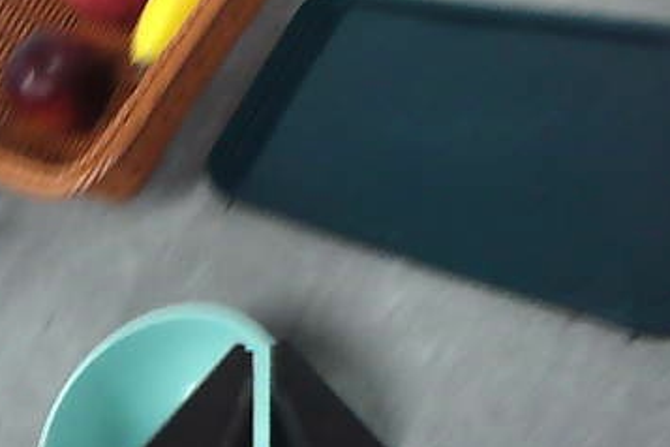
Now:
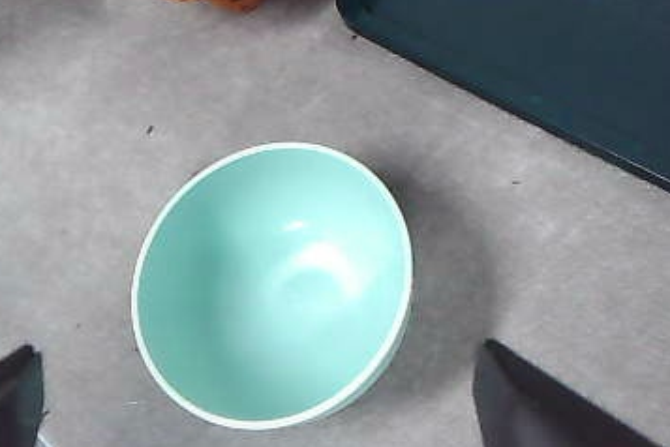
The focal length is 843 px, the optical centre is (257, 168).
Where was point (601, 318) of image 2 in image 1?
[487, 428]
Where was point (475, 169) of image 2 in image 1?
[354, 309]
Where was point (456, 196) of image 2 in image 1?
[341, 336]
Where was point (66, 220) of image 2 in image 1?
out of view
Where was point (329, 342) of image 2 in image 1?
out of view
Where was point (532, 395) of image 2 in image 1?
on the gripper
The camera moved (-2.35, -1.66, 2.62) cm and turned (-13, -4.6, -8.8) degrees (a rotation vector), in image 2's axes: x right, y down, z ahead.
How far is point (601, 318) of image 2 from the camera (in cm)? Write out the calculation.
Match in image 1: (487, 428)
Lens distortion: small
Corrected for the turn = (487, 428) rotated by (13, 4.6, 8.8) degrees = (521, 269)
Disparity in x = 521 − 601 = -80 px
Pixels from centre = 521 − 257 = 264 px
Depth = (focal length × move right − pixels from centre × move ahead) / disparity = (843 × (-2.35) − 264 × 2.62) / (-80) = (-1981.05 − 691.68) / (-80) = -2672.73 / (-80) = 33.4 cm
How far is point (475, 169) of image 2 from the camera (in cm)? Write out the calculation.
Match in image 1: (354, 309)
Lens distortion: small
Corrected for the turn = (354, 309) rotated by (13, 4.6, 8.8) degrees = (413, 136)
Disparity in x = 413 − 475 = -62 px
Pixels from centre = 413 − 257 = 156 px
Depth = (focal length × move right − pixels from centre × move ahead) / disparity = (843 × (-2.35) − 156 × 2.62) / (-62) = (-1981.05 − 408.72) / (-62) = -2389.77 / (-62) = 38.5 cm
